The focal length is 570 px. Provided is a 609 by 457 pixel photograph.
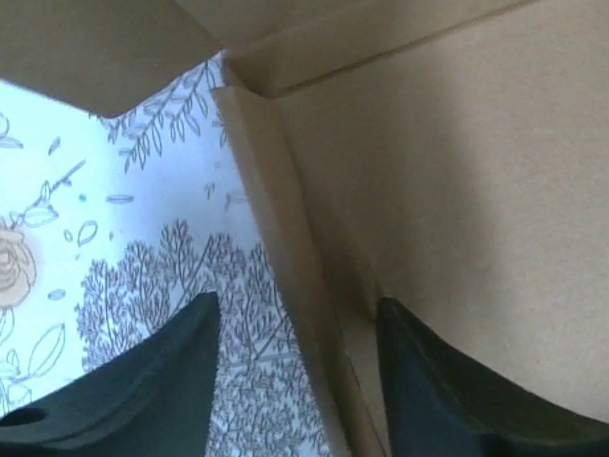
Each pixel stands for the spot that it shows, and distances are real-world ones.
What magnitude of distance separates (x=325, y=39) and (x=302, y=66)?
1.0 centimetres

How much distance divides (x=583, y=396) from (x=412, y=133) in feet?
0.26

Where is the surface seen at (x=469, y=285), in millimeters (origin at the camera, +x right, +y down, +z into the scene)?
(43, 15, 147)

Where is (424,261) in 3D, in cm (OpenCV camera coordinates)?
(3.1, 0.9, 14.9)

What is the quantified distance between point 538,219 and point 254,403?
0.09 m

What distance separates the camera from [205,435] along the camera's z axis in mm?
120

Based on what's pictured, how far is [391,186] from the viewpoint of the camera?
0.493ft

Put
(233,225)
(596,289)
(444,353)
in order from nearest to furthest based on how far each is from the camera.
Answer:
(444,353) → (596,289) → (233,225)

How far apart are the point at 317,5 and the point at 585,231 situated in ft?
0.28

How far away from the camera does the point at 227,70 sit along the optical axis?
144 millimetres

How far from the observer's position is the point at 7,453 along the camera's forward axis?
43 millimetres

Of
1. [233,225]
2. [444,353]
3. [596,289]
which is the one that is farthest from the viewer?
[233,225]

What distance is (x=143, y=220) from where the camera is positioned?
0.17 meters

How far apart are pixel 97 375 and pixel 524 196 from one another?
0.354 ft

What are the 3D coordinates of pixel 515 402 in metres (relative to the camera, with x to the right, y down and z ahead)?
(0.030, 0.025, 0.080)

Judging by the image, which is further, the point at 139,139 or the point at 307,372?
the point at 139,139

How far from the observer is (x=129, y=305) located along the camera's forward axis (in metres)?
0.17

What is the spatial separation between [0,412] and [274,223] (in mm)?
114

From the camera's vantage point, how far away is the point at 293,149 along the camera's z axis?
155 millimetres

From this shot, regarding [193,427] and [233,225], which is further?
[233,225]

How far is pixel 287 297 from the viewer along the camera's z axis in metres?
0.15

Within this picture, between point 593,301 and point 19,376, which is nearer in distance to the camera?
point 593,301

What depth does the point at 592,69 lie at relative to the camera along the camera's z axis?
13.8cm
